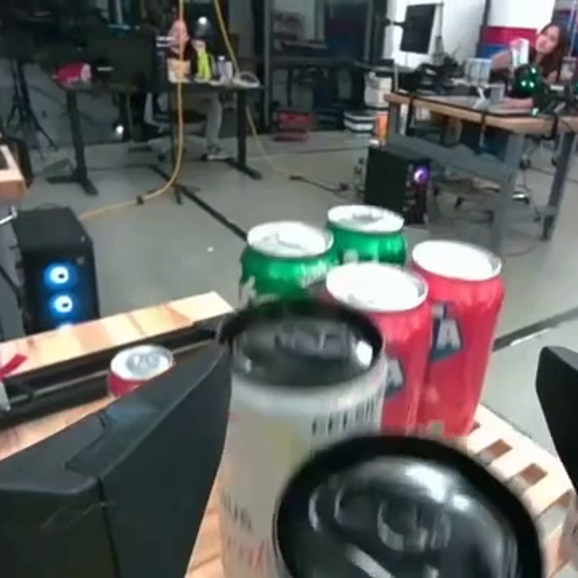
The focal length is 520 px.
### Trimming the image upward from its lower edge, which of the red can at (459, 267) or the Diet Coke can at (143, 362) is the last to be trimmed off?
the red can

### If the red can at (459, 267) were turned to face the Diet Coke can at (143, 362), would it be facing to the right or left in the photo?
left

### Counting pixel columns from the left edge, does the Diet Coke can at (143, 362) come before the middle column?
yes

### To fix the centring error on the red can at (459, 267), should the camera be rotated right or left?
right

